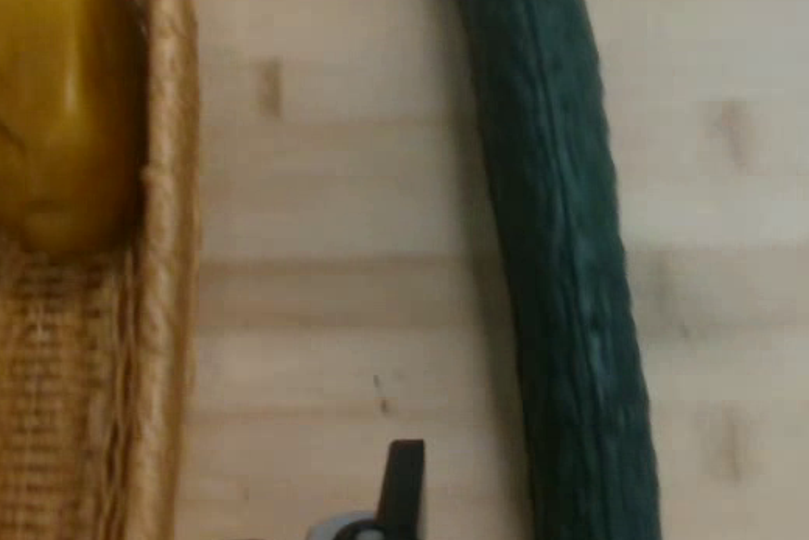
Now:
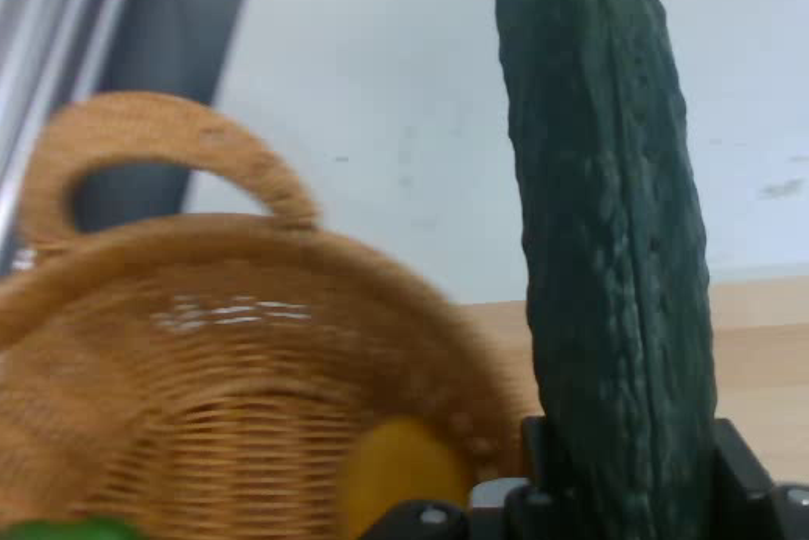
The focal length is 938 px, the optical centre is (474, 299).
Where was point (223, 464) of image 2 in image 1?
out of view
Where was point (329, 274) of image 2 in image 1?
out of view
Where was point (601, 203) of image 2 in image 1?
moved
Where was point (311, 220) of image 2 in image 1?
out of view
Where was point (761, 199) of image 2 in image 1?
out of view
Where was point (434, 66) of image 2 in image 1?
out of view
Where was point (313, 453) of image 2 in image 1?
out of view
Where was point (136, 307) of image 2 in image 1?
out of view
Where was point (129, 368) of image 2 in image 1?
out of view
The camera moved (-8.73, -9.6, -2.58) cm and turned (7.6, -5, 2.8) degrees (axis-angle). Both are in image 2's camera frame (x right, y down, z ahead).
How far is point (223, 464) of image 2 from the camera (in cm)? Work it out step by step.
In image 1: out of view, so can't triangulate
Estimated depth ≈ 37.0 cm
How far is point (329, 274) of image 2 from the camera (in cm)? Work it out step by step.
In image 1: out of view, so can't triangulate
Estimated depth ≈ 33.9 cm
